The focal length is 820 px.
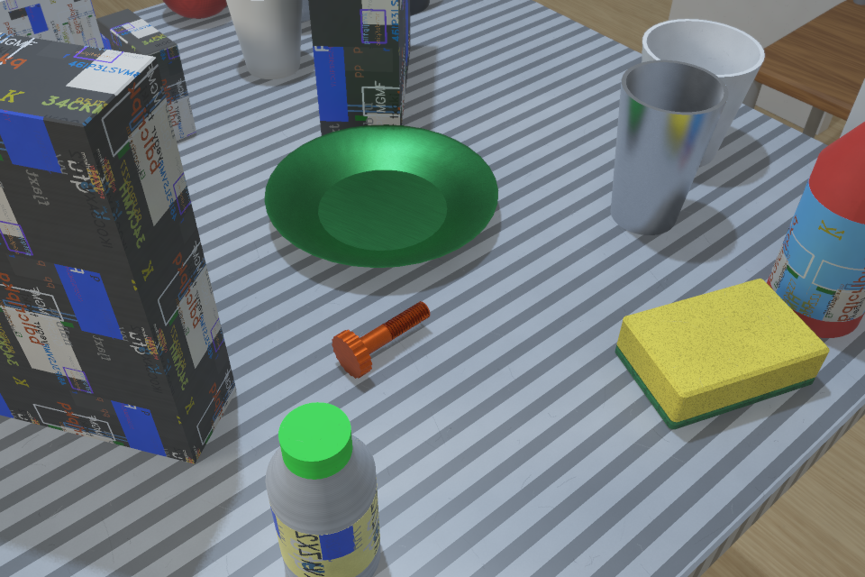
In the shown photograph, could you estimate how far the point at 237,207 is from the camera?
0.609 meters

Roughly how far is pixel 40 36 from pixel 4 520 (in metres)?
0.462

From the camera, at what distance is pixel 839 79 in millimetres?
1473

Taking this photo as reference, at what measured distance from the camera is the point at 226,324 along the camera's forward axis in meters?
0.525

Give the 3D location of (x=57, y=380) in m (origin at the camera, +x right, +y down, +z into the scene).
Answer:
(-0.195, 0.048, 0.427)

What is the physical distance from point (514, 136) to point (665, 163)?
17.0 cm

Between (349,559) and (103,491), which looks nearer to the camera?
(349,559)

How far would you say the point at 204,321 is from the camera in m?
0.426

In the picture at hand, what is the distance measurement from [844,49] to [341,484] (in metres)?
1.555

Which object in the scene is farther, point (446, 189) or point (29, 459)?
point (446, 189)

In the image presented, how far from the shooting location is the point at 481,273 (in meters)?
0.562

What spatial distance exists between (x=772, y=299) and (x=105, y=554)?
0.401 metres

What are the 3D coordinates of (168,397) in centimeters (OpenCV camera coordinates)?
(-13.1, 5.4, 40.9)

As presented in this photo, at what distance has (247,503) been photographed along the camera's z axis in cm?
43.2

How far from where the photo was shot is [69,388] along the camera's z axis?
16.87 inches

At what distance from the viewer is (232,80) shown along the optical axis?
0.740 metres
